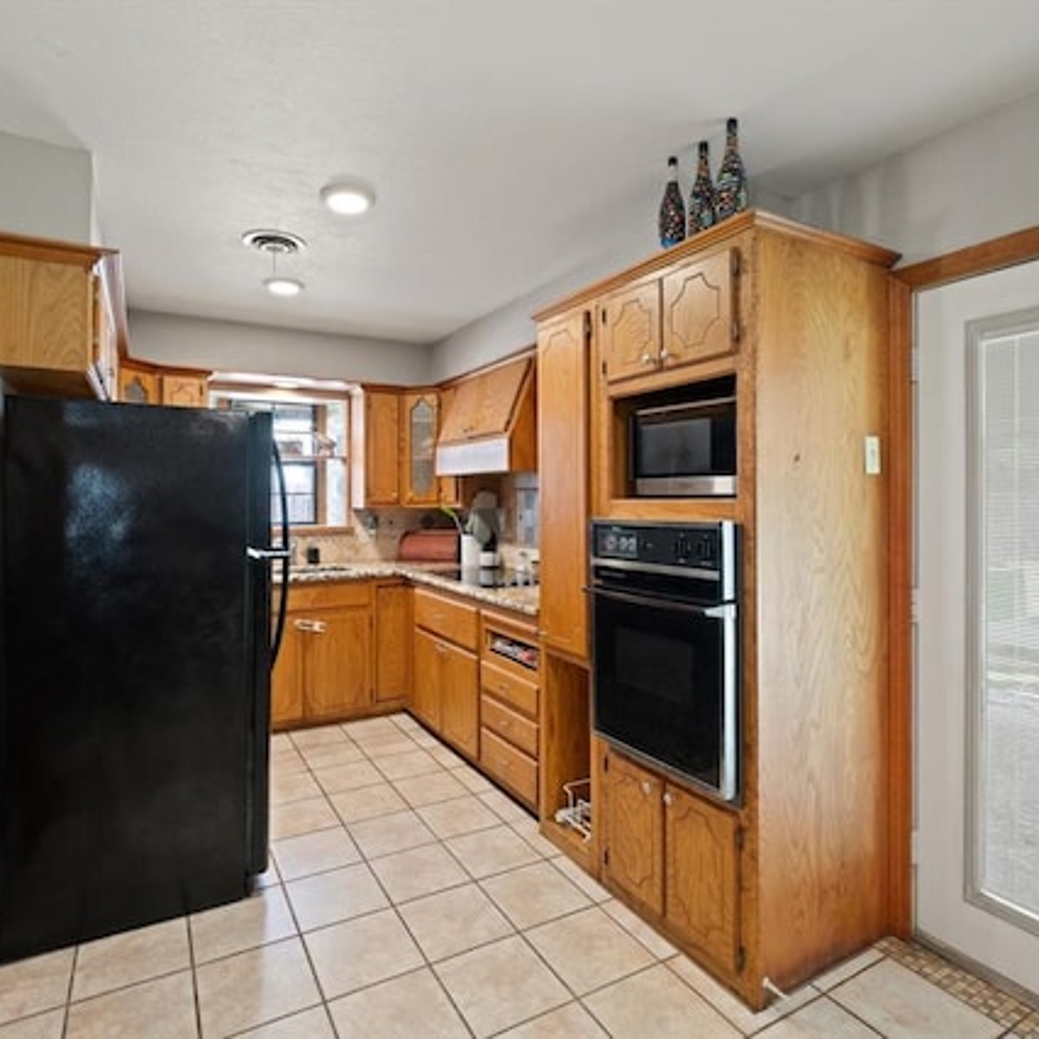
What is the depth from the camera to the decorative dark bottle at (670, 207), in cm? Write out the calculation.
Opposite edges: (671, 156), (671, 248)
Physical span across the line of sight ≈ 30.0 cm
Span in pixels = 248 − 156 = 92 px
Focal length ≈ 700 px
Distance from the camera = focal length × physical span / span in pixels = 700 × 30.0 / 92 = 228.3 cm
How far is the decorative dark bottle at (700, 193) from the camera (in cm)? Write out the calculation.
Opposite edges: (701, 140), (701, 231)
Physical span across the line of sight ≈ 28.1 cm
Span in pixels = 231 − 140 = 91 px
Distance from the camera = focal length × physical span / span in pixels = 700 × 28.1 / 91 = 216.2 cm
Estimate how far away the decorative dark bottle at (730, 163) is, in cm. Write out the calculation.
Opposite edges: (731, 117), (731, 217)
Physical span across the line of sight ≈ 29.9 cm
Span in pixels = 217 − 117 = 100 px
Distance from the camera = focal length × physical span / span in pixels = 700 × 29.9 / 100 = 209.3 cm
